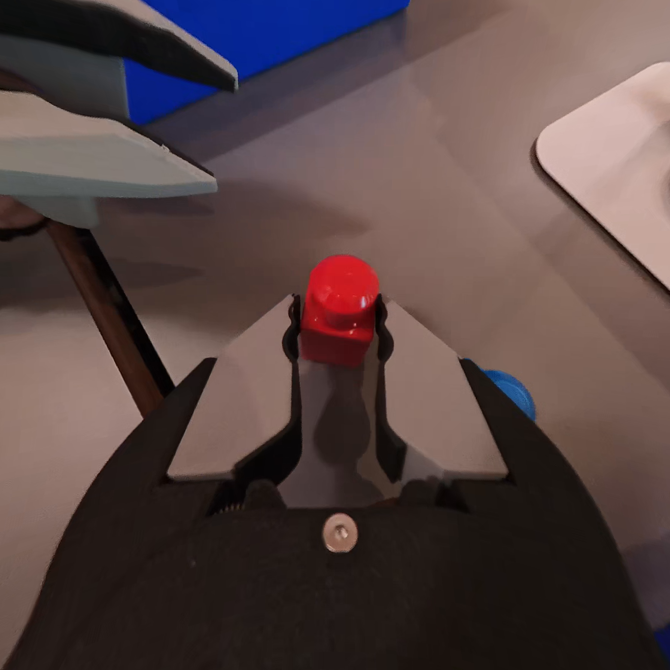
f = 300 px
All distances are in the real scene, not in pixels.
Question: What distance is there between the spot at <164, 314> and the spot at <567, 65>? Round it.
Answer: 0.35 m

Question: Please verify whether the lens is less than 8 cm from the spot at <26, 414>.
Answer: no

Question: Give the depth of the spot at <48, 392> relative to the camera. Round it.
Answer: 0.16 m

